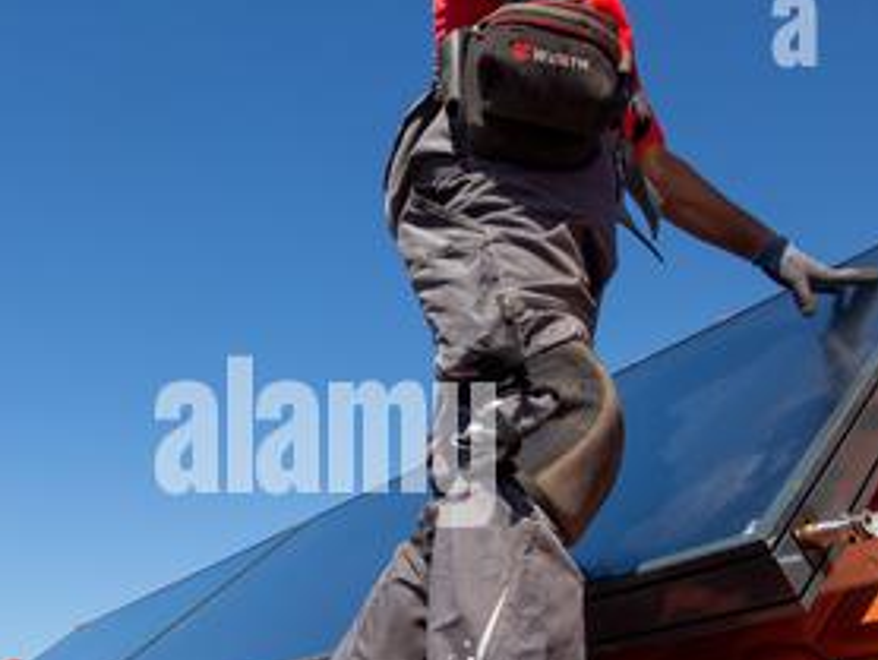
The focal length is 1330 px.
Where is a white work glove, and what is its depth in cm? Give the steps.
Position in the image: (810, 273)
Edges: (756, 260), (876, 282)
Apparent size = √((876 − 756)² + (282 − 260)²) = 122 px
True size ≈ 22.4 cm
Distance from the camera = focal length × true size ÷ apparent size = 1330 × 22.4 ÷ 122 = 244.2 cm
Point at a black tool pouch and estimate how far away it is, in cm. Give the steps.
Position in the image: (538, 83)
Edges: (440, 93), (630, 77)
Apparent size = √((630 − 440)² + (93 − 77)²) = 191 px
True size ≈ 22.3 cm
Distance from the camera = focal length × true size ÷ apparent size = 1330 × 22.3 ÷ 191 = 155.3 cm
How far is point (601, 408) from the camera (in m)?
1.486
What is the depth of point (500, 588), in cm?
141.1
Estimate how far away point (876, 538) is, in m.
1.524
